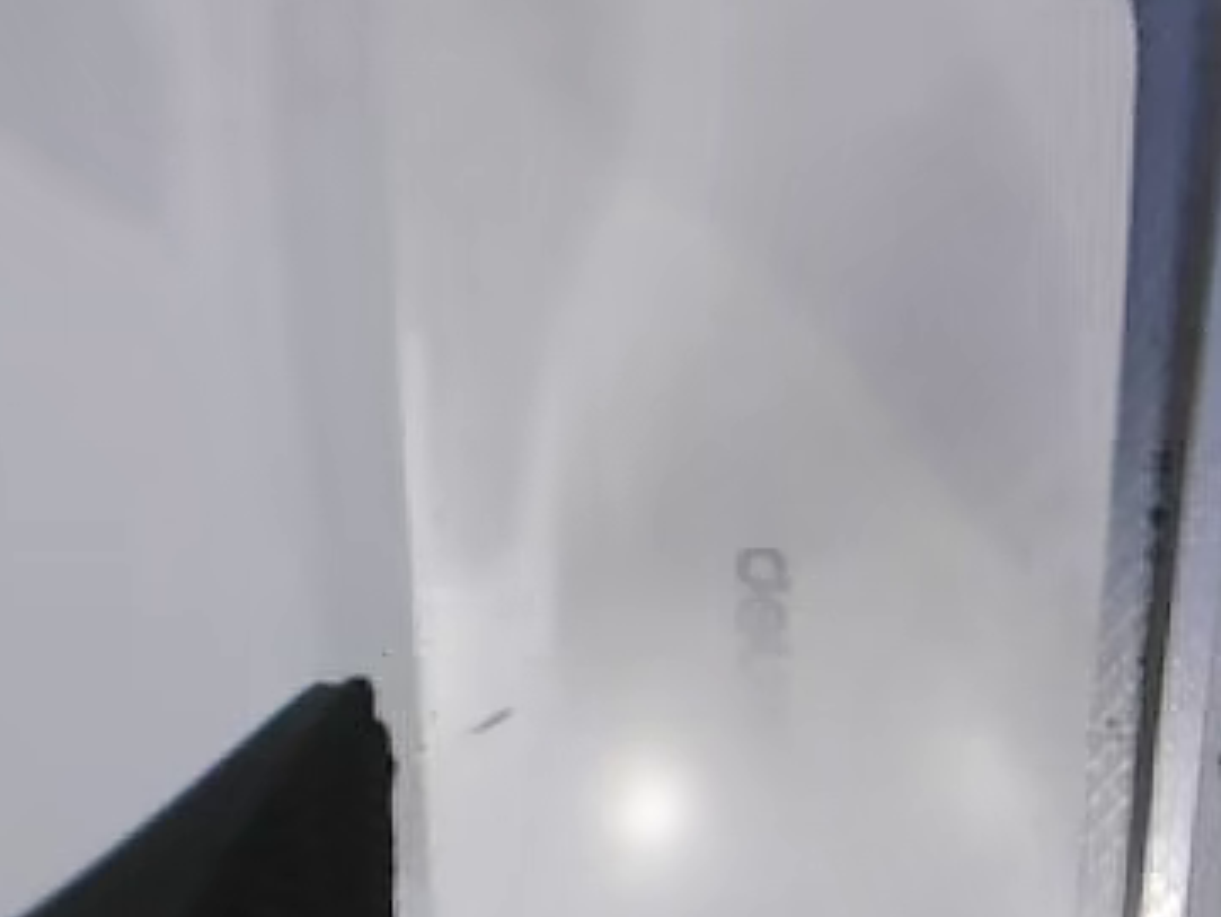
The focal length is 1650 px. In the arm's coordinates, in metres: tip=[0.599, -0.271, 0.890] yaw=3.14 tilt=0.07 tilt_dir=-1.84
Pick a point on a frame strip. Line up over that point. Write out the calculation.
Frame strip: pixel (1175, 363)
Where the gripper would land: (788, 523)
Offset right in the image ≈ 0.045 m
Offset up in the image ≈ 0.009 m
Image right, in the arm's axes = (cos(yaw), sin(yaw)) = (cos(3.14), sin(3.14)) = (-1.000, 0.002)
Image up, in the arm's axes = (-sin(yaw), cos(yaw)) = (-0.002, -1.000)
Move = offset right * image right + offset up * image up = 0.045 * (-1.000, 0.002) + 0.009 * (-0.002, -1.000) = (-0.045, -0.009) m
Goal = tip + move = (0.599, -0.271) + (-0.045, -0.009) = (0.554, -0.280) m
Distance to move = sqrt((-0.045)^2 + (-0.009)^2) = 0.046 m
Lined up before the move (within 0.02 m)? 0.046 >= 0.02, so no
